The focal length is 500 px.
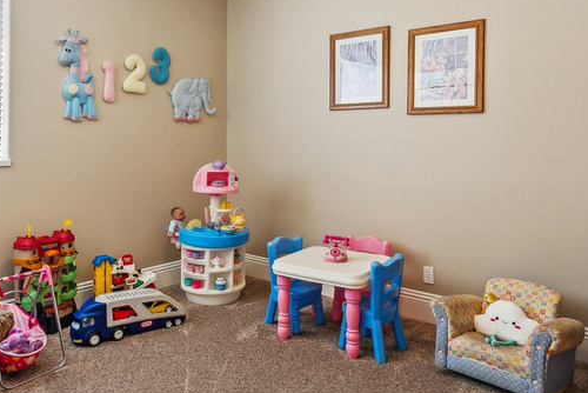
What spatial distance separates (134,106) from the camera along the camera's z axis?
373 cm

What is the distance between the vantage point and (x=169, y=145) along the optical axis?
4055mm

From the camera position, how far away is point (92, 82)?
3.42 meters

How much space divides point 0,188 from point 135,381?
1.49 m

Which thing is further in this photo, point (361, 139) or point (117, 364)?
point (361, 139)

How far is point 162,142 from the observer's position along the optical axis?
3.99 meters

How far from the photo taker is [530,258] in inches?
124

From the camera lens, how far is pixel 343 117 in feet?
12.6

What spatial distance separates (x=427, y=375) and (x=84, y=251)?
234 centimetres

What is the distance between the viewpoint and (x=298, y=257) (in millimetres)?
3256

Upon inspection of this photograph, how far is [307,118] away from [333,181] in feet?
1.80

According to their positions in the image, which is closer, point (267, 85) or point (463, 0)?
point (463, 0)

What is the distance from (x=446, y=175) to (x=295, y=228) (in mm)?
1326

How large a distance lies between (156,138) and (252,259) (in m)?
1.36

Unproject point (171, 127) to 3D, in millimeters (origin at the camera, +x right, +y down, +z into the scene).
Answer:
(-1024, -574, 4042)

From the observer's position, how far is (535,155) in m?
3.07

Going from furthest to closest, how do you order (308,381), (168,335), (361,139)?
(361,139), (168,335), (308,381)

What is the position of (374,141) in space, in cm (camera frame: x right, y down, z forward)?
(56, -41, 370)

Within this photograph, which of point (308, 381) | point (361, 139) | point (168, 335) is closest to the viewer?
point (308, 381)

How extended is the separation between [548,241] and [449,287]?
0.68m

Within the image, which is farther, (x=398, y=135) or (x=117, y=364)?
(x=398, y=135)

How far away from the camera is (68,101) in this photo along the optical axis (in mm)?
3275

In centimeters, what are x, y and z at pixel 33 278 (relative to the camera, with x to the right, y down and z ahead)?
(-159, 49, 298)
